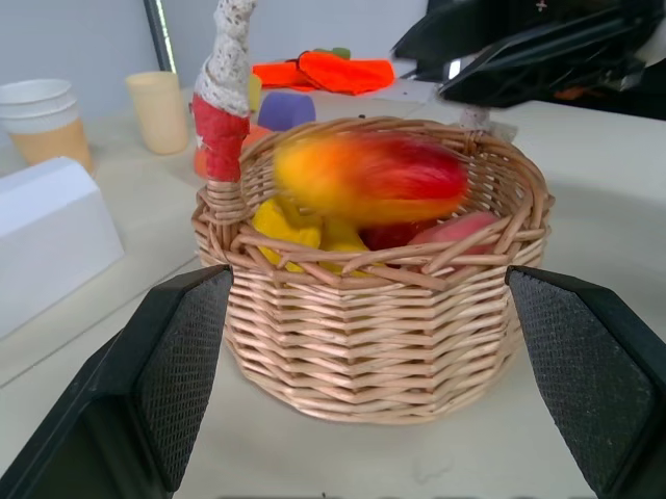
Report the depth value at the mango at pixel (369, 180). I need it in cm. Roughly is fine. about 24 centimetres
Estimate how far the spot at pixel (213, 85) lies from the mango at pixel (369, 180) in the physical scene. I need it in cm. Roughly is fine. about 11 centimetres
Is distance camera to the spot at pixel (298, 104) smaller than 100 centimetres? yes
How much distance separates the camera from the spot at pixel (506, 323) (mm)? about 199 millimetres
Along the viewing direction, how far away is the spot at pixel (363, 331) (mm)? about 184 millimetres
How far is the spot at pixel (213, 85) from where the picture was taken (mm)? about 154 millimetres
